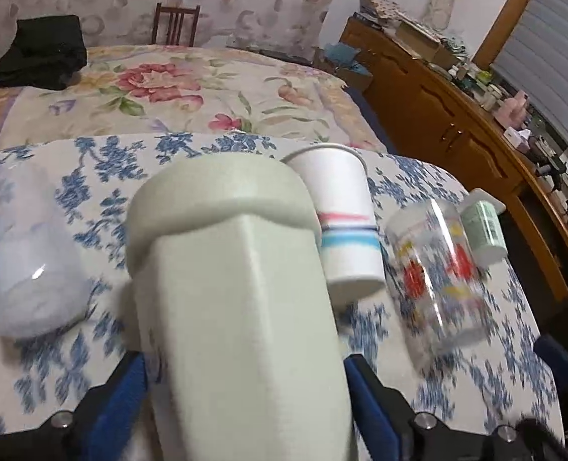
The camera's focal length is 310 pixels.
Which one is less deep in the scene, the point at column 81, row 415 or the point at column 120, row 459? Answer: the point at column 81, row 415
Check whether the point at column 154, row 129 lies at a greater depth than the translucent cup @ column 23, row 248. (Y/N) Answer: Y
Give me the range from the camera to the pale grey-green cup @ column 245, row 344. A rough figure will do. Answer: about 81 millimetres
